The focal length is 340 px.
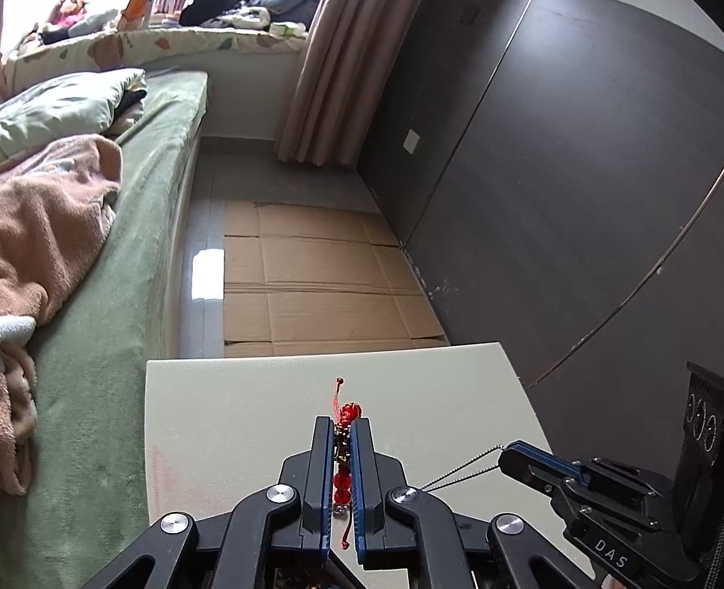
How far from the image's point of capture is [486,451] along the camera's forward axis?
12.80 inches

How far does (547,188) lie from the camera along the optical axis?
2.421 feet

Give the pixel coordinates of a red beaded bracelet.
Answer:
(344, 456)

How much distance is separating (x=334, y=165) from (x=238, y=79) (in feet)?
2.269

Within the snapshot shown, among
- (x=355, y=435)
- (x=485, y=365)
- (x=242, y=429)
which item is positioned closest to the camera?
(x=355, y=435)

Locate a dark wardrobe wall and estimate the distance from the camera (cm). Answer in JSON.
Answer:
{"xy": [587, 177], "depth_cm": 62.8}

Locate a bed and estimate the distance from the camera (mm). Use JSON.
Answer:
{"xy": [116, 288], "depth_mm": 313}

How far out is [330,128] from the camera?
1.441 meters

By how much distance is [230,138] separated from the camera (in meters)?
1.460

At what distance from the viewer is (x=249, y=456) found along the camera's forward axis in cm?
24.7

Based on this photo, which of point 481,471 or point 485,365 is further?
point 485,365

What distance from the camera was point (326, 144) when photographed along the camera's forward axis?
1.500 metres

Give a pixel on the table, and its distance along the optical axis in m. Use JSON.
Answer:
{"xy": [238, 426], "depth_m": 0.262}

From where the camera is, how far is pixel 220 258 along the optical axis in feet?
3.340

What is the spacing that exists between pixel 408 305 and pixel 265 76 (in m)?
1.209

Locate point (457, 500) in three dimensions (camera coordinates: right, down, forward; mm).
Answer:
(97, 195, 276)

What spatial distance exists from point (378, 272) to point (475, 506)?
0.976m

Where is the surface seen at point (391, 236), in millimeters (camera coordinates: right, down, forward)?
(126, -246, 1411)

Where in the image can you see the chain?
[465, 470]

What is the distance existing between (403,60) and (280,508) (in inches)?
68.18

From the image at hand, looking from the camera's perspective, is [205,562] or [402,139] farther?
[402,139]

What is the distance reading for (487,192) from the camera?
3.064 feet
